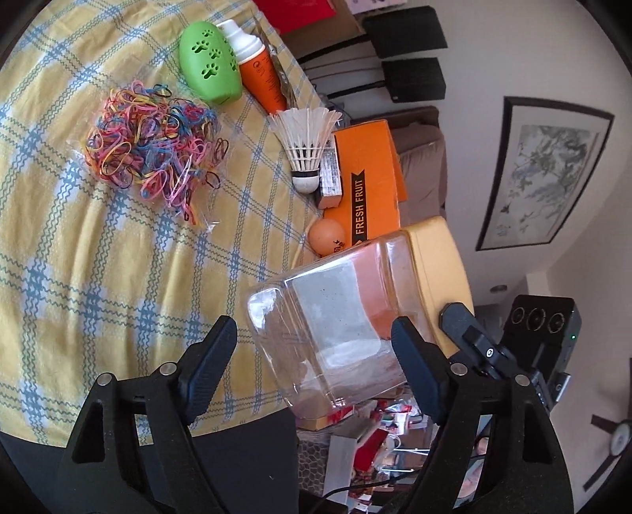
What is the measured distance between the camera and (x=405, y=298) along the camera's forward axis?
0.125 metres

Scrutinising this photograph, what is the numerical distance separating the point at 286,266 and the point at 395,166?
30.6cm

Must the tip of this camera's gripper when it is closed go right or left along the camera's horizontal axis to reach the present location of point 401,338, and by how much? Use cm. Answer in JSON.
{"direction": "right", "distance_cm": 3.8}

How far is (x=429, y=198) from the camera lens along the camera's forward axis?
3.705 ft

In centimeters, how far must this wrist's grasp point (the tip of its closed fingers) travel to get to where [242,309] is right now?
5.2

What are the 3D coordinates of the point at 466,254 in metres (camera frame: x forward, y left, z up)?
(2.135, -1.556, 0.007)

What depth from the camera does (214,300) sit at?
132 mm

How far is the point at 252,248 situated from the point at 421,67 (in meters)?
0.902

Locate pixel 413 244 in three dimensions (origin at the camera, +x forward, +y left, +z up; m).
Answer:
(0.120, -0.052, 0.006)

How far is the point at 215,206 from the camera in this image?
0.140m

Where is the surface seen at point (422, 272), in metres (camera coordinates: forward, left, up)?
(0.119, -0.057, -0.009)

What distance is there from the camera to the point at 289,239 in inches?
8.55

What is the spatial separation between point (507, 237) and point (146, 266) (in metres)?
2.500

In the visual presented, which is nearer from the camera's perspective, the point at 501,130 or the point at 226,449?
the point at 226,449

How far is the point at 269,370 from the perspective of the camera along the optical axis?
167 millimetres

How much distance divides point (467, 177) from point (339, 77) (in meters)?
0.987

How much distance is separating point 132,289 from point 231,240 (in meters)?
0.075

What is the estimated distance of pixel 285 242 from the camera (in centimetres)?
21.1

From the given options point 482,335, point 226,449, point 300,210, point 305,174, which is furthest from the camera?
point 300,210

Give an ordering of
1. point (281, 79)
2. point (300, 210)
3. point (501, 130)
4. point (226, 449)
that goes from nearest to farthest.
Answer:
point (226, 449), point (281, 79), point (300, 210), point (501, 130)

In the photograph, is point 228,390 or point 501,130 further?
point 501,130

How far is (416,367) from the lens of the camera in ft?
0.259

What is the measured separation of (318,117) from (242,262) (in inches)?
5.29

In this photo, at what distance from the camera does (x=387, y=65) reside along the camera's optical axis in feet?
2.162

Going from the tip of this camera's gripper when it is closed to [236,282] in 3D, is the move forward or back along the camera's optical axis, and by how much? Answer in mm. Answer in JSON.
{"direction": "forward", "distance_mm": 21}

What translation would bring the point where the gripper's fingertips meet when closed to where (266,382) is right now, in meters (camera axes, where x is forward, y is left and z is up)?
(0.030, 0.035, -0.059)

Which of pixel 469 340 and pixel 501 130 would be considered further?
pixel 501 130
